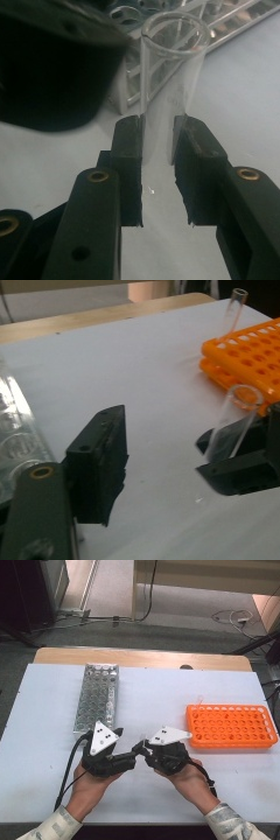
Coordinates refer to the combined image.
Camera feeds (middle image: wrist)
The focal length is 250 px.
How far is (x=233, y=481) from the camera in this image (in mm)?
124

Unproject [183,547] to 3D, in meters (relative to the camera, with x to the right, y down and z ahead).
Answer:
(0.033, 0.096, 0.186)

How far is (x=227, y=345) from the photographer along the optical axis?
0.30 meters

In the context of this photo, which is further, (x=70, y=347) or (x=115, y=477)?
(x=70, y=347)

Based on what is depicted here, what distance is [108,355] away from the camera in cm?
36.6

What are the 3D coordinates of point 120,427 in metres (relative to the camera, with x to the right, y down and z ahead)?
(-0.007, 0.003, 0.097)

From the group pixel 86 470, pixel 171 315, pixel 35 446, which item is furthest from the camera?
pixel 171 315

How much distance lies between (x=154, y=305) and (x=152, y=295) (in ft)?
4.45

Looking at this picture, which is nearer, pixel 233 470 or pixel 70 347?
pixel 233 470

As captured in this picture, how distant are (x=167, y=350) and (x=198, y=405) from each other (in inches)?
4.94

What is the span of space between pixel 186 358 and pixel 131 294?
210.5 centimetres

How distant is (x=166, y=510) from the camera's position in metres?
0.21

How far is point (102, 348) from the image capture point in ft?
1.24

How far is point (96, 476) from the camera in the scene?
0.08 meters

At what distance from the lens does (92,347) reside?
37.9 cm

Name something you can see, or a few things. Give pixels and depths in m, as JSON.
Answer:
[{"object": "tube", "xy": [230, 425], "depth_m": 0.136}]

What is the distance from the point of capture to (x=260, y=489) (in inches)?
4.85
